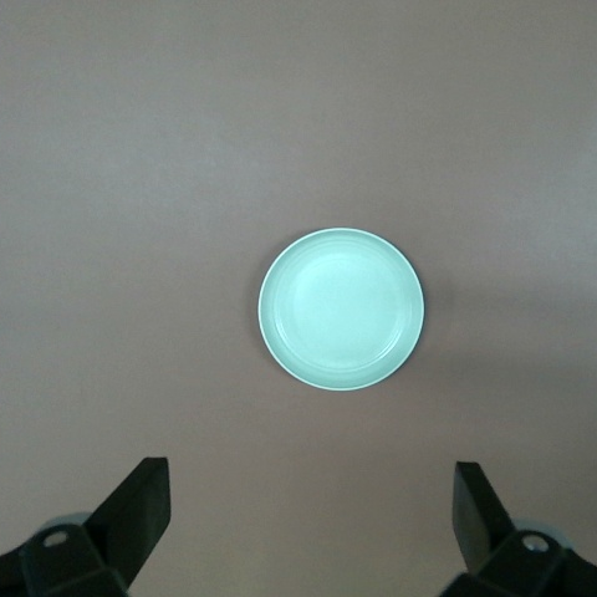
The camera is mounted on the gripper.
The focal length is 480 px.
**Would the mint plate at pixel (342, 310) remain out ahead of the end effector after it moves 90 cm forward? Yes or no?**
No

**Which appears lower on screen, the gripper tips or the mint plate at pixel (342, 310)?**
The gripper tips

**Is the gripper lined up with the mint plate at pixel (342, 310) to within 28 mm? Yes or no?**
Yes

